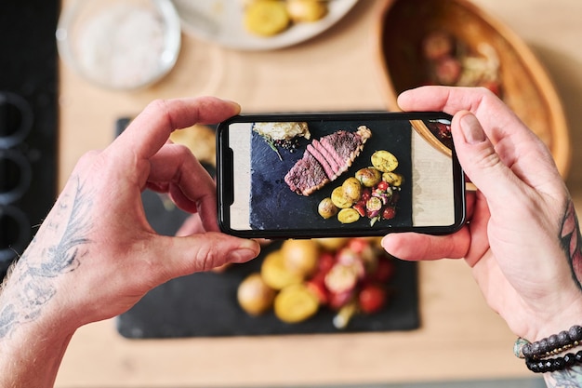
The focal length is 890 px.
the slate serving board at pixel (222, 306) depth (from camera) (m) = 0.78
depth of the roasted potato at pixel (255, 295) (m) = 0.76
nearer of the smartphone and pixel (82, 12) = smartphone
pixel (230, 222) or pixel (6, 126) nearer camera = pixel (230, 222)
camera depth of pixel (133, 43) (m) = 0.79
pixel (6, 126) / the smartphone at pixel (337, 175) distance (m) = 0.35
dist the roasted potato at pixel (255, 295) to the slate serving board at pixel (222, 306) (m) = 0.04
